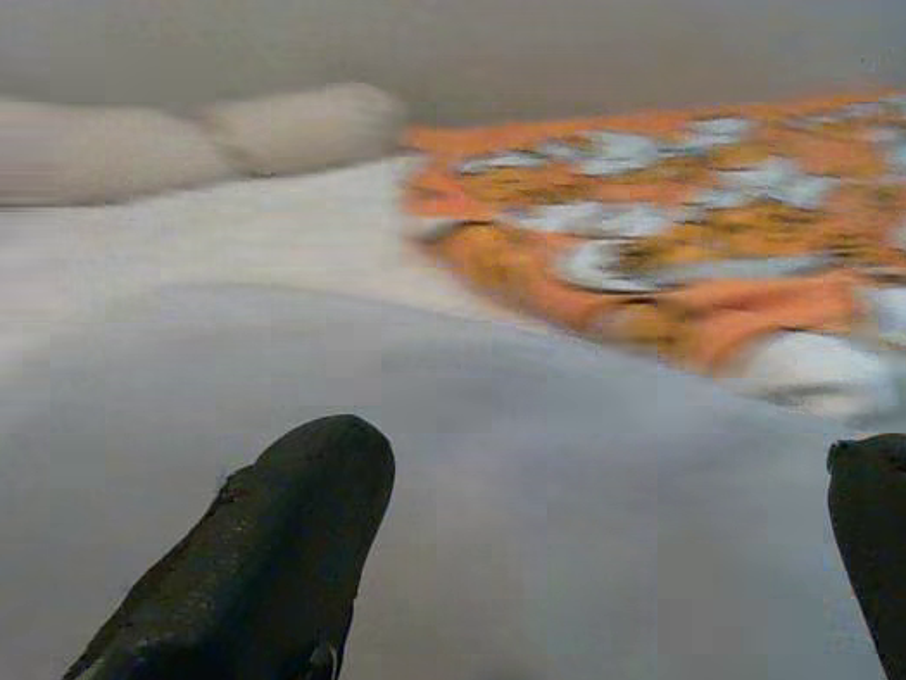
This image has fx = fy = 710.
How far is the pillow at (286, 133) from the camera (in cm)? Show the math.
True size: about 25.0 cm
Endpoints: (221, 144), (403, 115)
Size in pixels = sqrt((403 - 221)^2 + (144 - 115)^2) = 184 px
Depth = focal length * true size / size in pixels = 710 * 25.0 / 184 = 96.5 cm
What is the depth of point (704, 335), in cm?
45.1
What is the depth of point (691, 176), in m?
0.852
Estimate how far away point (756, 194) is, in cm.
81.2
